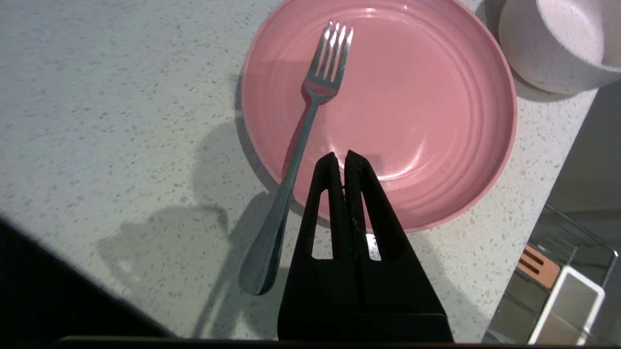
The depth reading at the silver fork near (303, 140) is 0.200 m.
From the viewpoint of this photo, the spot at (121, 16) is 0.227 m away.
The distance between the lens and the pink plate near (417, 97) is 0.228 m.
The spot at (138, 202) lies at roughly 0.207 m from the camera.
